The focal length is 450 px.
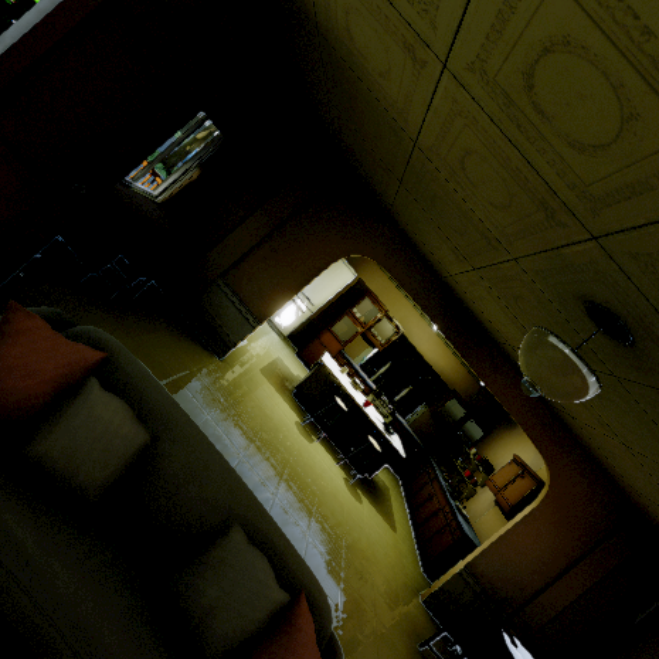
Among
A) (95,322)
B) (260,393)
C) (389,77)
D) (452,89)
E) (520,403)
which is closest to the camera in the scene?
(452,89)

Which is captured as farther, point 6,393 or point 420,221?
point 420,221

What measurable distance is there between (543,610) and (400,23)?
264 inches

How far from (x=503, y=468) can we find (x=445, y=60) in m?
7.50

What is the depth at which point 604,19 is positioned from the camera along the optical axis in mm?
1101

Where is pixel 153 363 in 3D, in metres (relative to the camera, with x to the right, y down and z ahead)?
(-1.65, 0.30, 4.35)

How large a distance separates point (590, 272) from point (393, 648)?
4.02 m

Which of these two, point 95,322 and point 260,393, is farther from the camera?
point 260,393

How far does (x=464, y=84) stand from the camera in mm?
1882

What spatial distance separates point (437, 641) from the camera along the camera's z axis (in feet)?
18.0

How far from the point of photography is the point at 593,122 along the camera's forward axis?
141 cm

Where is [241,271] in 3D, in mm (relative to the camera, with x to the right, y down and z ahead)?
(-1128, -771, 5856)

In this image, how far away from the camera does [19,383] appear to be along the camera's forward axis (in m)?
1.72

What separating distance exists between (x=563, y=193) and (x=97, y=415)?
2.12 metres

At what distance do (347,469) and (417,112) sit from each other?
5.95m

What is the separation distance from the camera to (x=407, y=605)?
549 centimetres

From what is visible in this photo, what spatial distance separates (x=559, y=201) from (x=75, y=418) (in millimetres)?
2194

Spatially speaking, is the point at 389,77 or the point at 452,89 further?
the point at 389,77

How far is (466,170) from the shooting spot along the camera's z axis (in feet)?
8.27

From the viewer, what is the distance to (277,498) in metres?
4.58

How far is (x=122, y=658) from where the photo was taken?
1.61 meters

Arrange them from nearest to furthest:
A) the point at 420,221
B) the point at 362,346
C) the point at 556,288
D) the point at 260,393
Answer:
the point at 556,288
the point at 420,221
the point at 260,393
the point at 362,346

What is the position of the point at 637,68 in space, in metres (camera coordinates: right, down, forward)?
(0.82, -0.69, 1.13)
